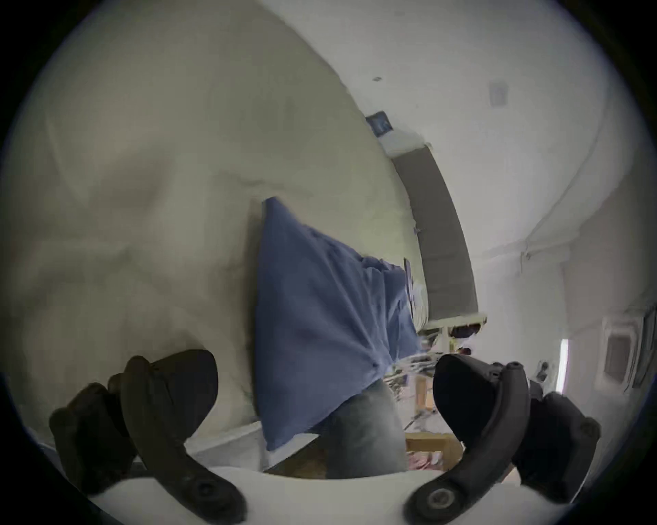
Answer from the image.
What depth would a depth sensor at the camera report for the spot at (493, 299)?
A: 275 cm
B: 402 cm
B
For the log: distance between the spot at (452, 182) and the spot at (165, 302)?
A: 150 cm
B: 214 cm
B
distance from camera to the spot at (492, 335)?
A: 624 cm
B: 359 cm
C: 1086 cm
B
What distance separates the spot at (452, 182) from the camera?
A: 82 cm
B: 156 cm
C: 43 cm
B
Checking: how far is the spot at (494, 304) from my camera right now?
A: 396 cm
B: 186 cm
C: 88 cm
A
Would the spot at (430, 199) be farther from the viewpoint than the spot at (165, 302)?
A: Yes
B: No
A
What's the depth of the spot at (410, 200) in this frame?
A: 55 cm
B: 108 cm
B
